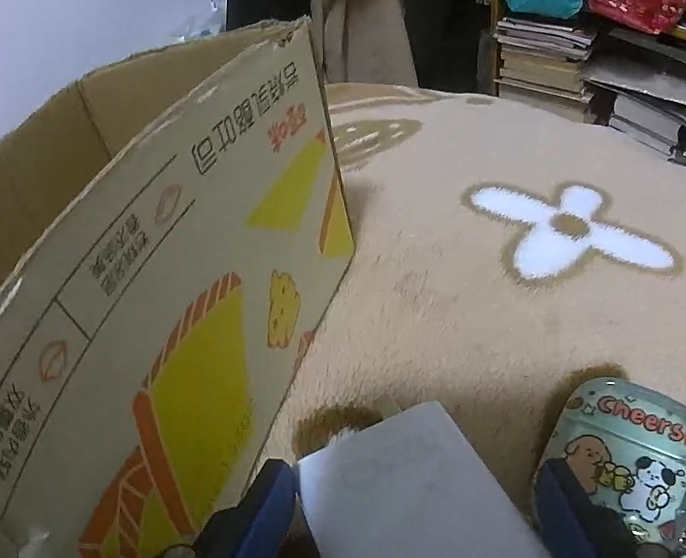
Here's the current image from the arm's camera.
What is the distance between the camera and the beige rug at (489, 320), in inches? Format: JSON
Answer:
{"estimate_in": 6.7}
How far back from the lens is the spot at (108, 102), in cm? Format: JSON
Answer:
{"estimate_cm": 19.4}
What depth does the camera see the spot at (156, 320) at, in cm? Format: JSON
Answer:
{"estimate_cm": 10.2}
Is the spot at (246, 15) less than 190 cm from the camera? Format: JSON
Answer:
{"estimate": true}
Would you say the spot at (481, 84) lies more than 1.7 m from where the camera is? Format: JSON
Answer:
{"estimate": false}
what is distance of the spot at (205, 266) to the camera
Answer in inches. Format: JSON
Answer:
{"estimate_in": 4.6}
